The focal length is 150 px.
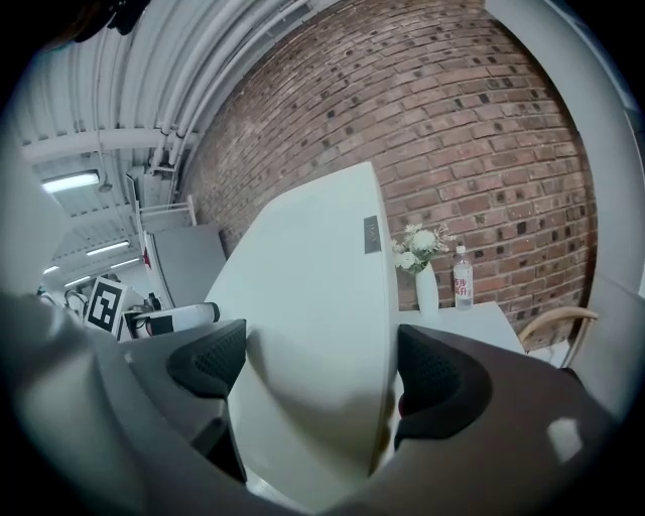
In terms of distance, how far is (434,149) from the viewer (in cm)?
38.2

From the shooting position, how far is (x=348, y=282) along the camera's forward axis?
8.8 cm

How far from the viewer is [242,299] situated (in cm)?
11.1

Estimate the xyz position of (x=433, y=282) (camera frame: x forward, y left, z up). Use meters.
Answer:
(0.433, -0.366, -0.095)

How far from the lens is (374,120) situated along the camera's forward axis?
447 millimetres

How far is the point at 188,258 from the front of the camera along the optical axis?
2.970 feet

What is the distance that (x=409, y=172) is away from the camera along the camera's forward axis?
0.448m

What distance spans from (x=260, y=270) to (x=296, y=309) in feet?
0.166

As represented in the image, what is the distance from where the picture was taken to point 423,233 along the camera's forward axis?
38.7cm

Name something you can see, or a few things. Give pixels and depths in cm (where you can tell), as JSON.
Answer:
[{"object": "board", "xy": [311, 332], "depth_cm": 7.6}, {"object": "small grey label", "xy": [373, 233]}]

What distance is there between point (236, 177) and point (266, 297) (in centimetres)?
115.2

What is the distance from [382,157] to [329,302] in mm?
584

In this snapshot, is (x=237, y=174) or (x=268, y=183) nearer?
(x=268, y=183)

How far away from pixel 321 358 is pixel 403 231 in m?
0.552

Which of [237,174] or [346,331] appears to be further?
[237,174]

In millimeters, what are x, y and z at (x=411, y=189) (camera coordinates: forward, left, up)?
(461, -307, 221)

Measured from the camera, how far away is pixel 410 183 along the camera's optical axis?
456 mm

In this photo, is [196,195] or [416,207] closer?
[416,207]
